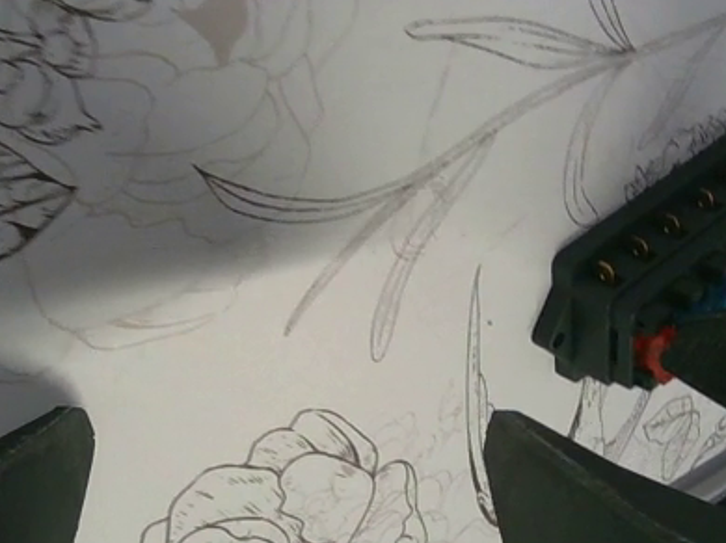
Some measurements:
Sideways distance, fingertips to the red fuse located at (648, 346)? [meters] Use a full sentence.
With respect to the gripper tips, the lateral displacement of the red fuse located at (648, 346) is 0.111 meters to the right.
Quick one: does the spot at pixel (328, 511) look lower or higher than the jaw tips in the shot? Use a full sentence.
The spot at pixel (328, 511) is lower in the shot.
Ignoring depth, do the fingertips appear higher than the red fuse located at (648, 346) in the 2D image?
No.
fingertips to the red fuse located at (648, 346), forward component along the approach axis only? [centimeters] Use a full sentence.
In the pointing direction, the distance still to close between the jaws and the red fuse located at (648, 346) is 5.1 centimeters.
